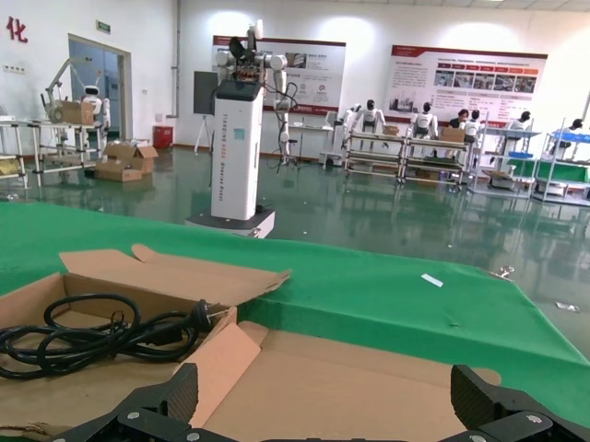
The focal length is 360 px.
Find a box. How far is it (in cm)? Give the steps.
Location: (455, 135)
Edges: (441, 133), (464, 136)
Apparent size = sqrt((464 - 441)^2 + (136 - 133)^2) = 23 px
True size: about 34.7 cm
Distance = focal length * true size / apparent size = 360 * 34.7 / 23 = 543.1 cm
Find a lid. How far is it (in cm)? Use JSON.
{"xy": [185, 278], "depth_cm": 57.8}
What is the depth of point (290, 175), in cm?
570.0
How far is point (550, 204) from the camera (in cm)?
525.8
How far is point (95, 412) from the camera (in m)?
0.326
